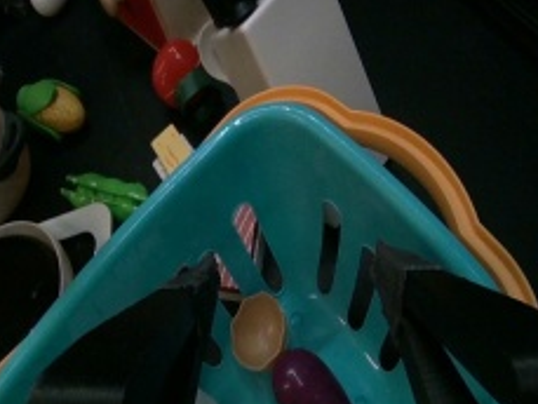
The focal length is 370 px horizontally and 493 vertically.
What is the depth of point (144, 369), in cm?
7.8
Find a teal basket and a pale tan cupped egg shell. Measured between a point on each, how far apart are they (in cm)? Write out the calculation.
Teal basket: pixel (374, 182), depth ≈ 18.7 cm
Pale tan cupped egg shell: pixel (259, 330), depth ≈ 27.3 cm
Offset in the image plane ≈ 9.7 cm
Depth offset = 27.3 − 18.7 = 8.6 cm
Straight-line distance = √(offset in the image plane² + depth offset²) = √(9.7² + 8.6²) = 13.0 cm
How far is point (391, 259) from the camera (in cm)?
12.8
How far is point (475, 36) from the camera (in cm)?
34.8
